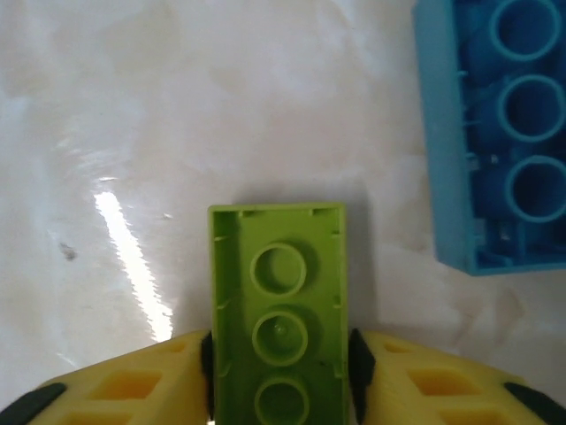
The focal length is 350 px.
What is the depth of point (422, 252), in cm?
9.1
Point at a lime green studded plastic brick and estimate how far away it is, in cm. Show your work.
Location: (279, 311)
Edges: (213, 316), (346, 313)
Apparent size = sqrt((346 - 213)^2 + (316 - 313)^2) = 133 px
True size ≈ 3.2 cm
Depth = focal length * true size / apparent size = 350 * 3.2 / 133 = 8.4 cm
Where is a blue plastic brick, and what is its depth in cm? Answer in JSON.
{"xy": [495, 133], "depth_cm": 7.1}
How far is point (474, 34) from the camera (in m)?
0.074
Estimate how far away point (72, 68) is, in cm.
9.7
